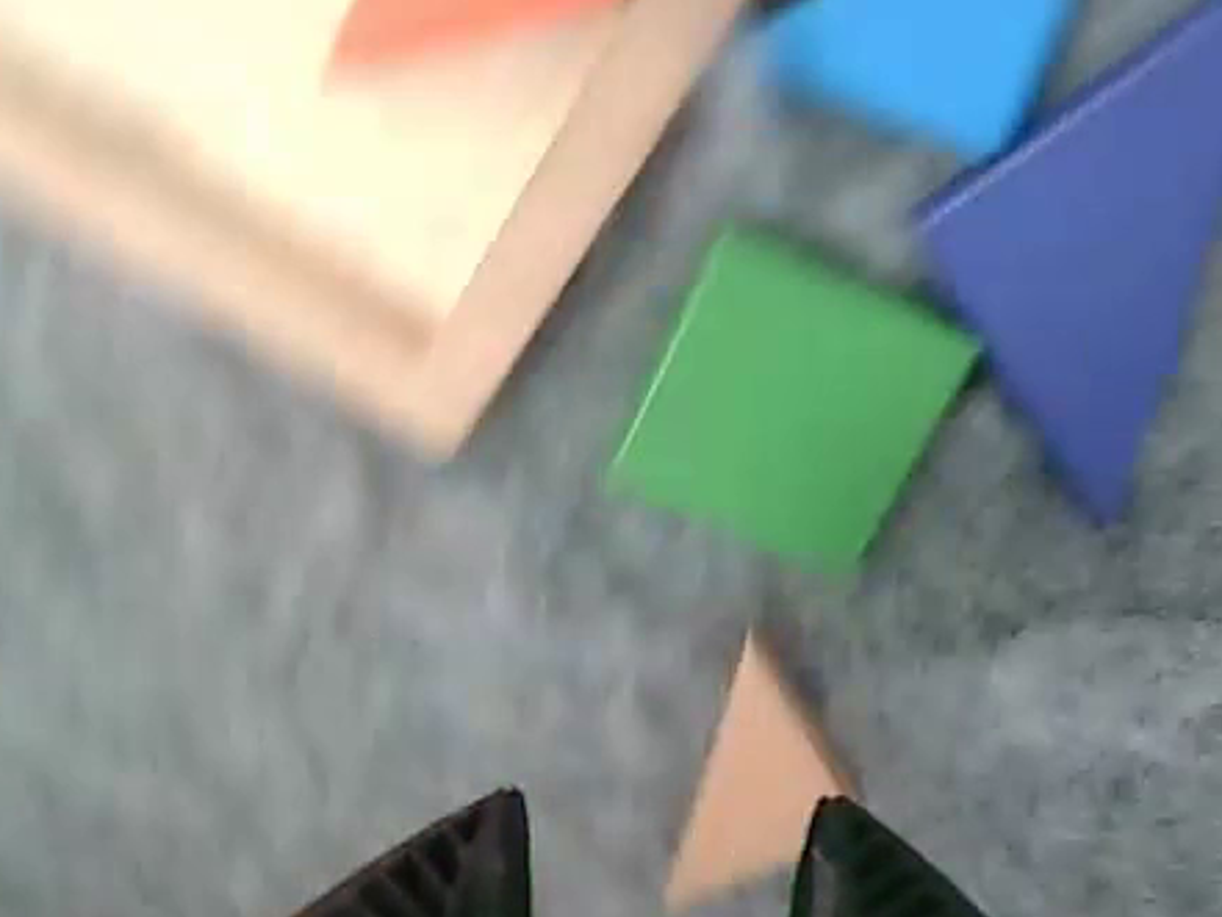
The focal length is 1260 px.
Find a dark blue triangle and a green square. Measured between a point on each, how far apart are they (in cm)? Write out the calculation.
Dark blue triangle: at (1101, 236), depth ≈ 14.5 cm
Green square: at (791, 397), depth ≈ 15.4 cm
Difference across the image ≈ 3.8 cm
Depth difference = 15.4 − 14.5 = 0.9 cm
Total distance = √(difference across the image² + depth difference²) = √(3.8² + 0.9²) = 3.9 cm
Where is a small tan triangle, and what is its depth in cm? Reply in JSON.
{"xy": [752, 782], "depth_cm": 17.9}
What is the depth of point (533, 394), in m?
0.163
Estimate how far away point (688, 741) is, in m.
0.185
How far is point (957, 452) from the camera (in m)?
0.164
